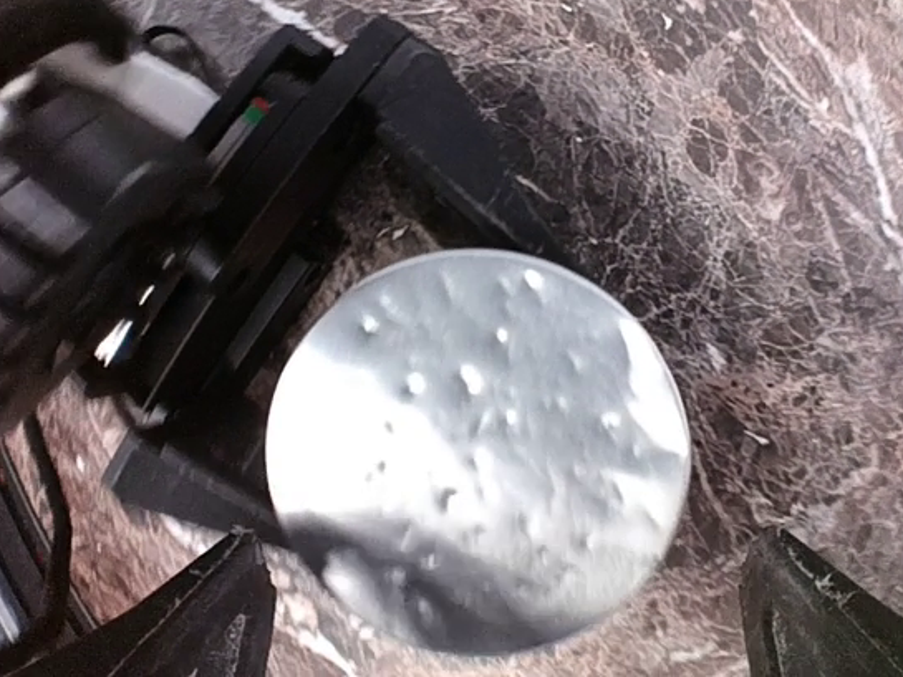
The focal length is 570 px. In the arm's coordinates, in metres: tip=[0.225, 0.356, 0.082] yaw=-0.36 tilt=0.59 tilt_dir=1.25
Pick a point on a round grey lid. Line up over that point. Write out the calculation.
Round grey lid: at (478, 437)
Where the gripper would land: (507, 564)
Error right in the picture: about -0.005 m
Error up in the picture: about 0.025 m
Picture right, in the arm's axes = (cos(yaw), sin(yaw)) = (cos(-0.36), sin(-0.36)) = (0.936, -0.352)
Picture up, in the arm's axes = (-sin(yaw), cos(yaw)) = (0.352, 0.936)
Move = error right * picture right + error up * picture up = -0.005 * (0.936, -0.352) + 0.025 * (0.352, 0.936) = (0.004, 0.025) m
Goal = tip + move = (0.225, 0.356) + (0.004, 0.025) = (0.229, 0.381) m
Length of the move = sqrt(0.004^2 + 0.025^2) = 0.025 m
Lined up before moving (within 0.02 m)? 0.025 >= 0.02, so no
